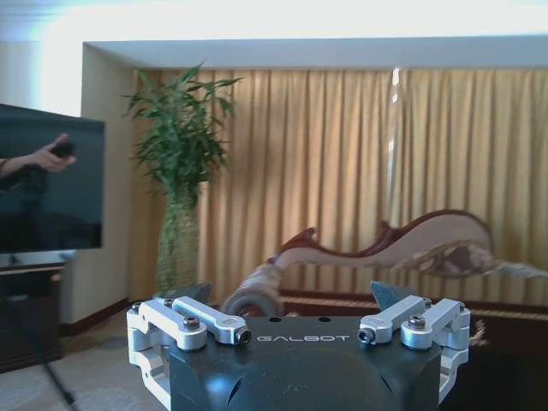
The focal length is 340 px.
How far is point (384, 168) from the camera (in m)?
3.092
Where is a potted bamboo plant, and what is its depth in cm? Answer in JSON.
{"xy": [181, 150], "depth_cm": 247.5}
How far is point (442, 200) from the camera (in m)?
3.083
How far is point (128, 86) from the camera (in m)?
3.183
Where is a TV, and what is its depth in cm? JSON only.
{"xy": [32, 197], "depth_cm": 215.9}
